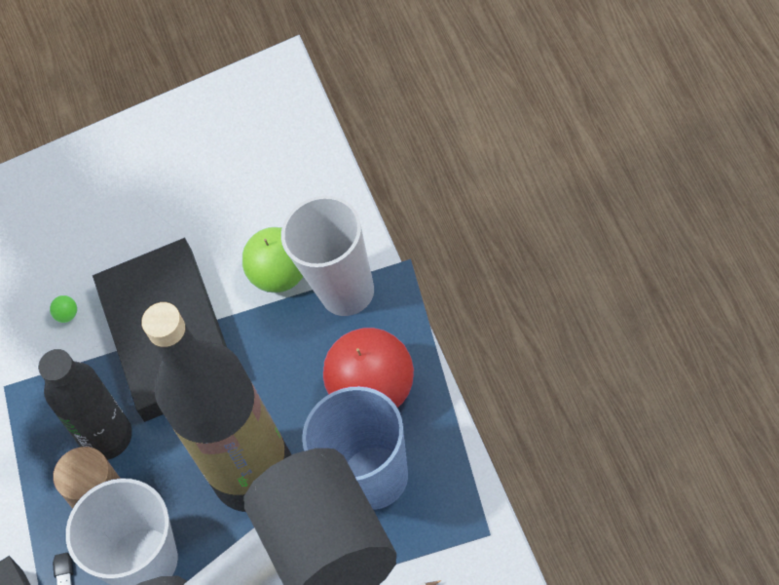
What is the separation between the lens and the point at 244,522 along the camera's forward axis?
6.573 ft

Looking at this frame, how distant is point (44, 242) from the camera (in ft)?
7.163

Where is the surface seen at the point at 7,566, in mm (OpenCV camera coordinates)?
(-334, 240, 1985)

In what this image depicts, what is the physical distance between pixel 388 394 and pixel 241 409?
0.167 m

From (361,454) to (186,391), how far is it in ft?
0.787

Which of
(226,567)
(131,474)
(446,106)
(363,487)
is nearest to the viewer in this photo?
(226,567)

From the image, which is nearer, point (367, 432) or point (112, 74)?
point (367, 432)

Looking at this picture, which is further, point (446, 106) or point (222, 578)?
point (446, 106)

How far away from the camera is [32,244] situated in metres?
2.185

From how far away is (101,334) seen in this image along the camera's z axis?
2.123 m

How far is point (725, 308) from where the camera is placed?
2.871 metres

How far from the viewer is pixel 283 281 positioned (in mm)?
2069

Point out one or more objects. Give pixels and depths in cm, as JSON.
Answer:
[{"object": "bottle", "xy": [84, 404], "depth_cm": 196.7}]

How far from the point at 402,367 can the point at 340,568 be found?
0.488 m

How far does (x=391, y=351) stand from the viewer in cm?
198.1

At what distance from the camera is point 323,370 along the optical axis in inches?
78.77

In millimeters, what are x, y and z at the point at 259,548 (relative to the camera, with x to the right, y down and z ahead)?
(-89, 176, 1562)

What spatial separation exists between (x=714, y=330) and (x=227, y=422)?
3.747 feet
